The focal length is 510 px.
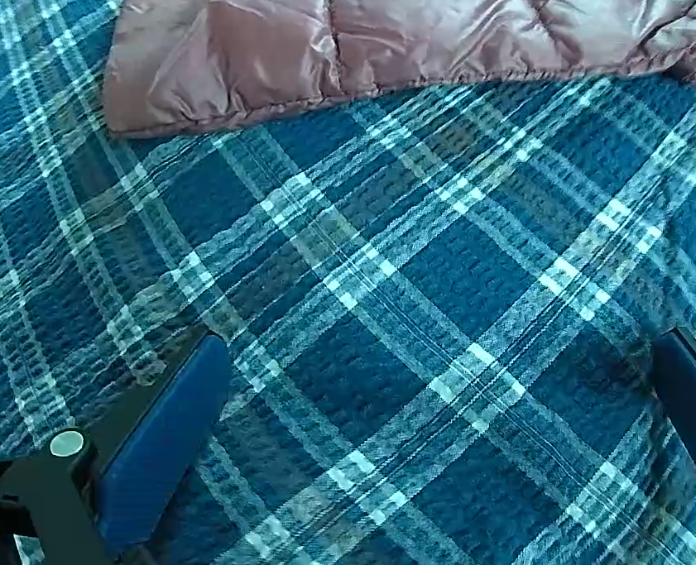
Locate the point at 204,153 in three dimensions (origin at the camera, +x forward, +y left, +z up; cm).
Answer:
(14.5, 4.3, 3.6)

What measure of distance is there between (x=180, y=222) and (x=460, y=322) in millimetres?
78

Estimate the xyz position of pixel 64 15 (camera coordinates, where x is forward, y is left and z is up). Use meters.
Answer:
(0.192, 0.140, 0.115)

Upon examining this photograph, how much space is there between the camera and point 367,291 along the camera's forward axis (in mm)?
122

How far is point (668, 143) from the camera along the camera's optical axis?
0.128 m

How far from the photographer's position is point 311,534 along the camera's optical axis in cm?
10.0

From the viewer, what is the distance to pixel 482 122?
0.457 feet

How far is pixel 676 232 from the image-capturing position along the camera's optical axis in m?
0.117

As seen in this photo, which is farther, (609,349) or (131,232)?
(131,232)

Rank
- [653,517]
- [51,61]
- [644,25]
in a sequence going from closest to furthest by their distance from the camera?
[653,517] → [644,25] → [51,61]

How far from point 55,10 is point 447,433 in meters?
0.246

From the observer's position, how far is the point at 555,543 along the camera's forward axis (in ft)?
0.303

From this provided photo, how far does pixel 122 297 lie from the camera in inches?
5.02

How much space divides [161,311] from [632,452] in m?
0.115

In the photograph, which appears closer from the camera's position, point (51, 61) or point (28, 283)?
point (28, 283)

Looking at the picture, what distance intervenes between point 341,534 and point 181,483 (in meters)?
0.037

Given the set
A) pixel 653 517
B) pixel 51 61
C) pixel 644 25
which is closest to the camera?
pixel 653 517

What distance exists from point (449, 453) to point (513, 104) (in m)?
0.101

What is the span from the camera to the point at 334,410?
11.1cm

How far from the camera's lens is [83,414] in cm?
11.5

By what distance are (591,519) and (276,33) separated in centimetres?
14.6

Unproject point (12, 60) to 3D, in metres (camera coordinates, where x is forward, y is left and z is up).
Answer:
(0.183, 0.159, 0.089)

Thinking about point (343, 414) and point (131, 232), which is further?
point (131, 232)
